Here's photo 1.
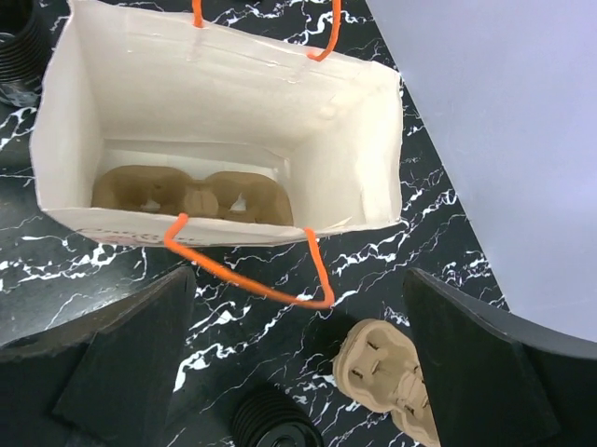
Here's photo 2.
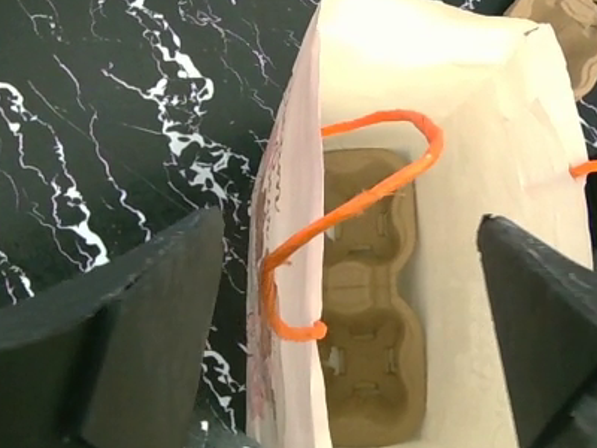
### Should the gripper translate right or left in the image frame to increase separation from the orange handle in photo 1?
Right.

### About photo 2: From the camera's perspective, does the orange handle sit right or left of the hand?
Right.

